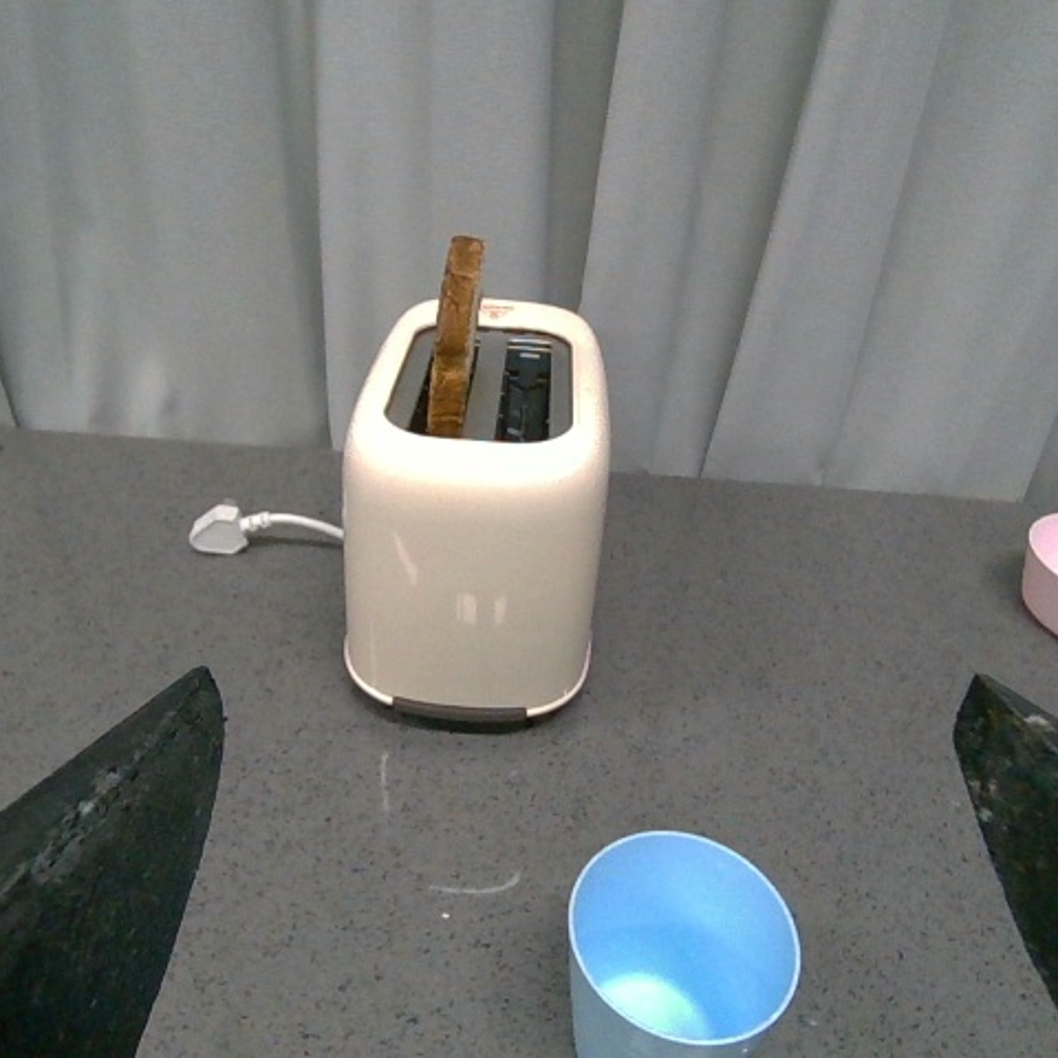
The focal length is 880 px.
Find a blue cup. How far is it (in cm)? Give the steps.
Pixel: (686, 948)
Edge pixels: (569, 944), (799, 944)
Span in pixels = 799 - 569 = 230 px
True span ≈ 8.3 cm
Distance from the camera = focal length × true span / span in pixels = 880 × 8.3 / 230 = 31.8 cm
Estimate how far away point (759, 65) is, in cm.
56.7
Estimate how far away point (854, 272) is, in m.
0.62
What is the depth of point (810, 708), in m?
0.51
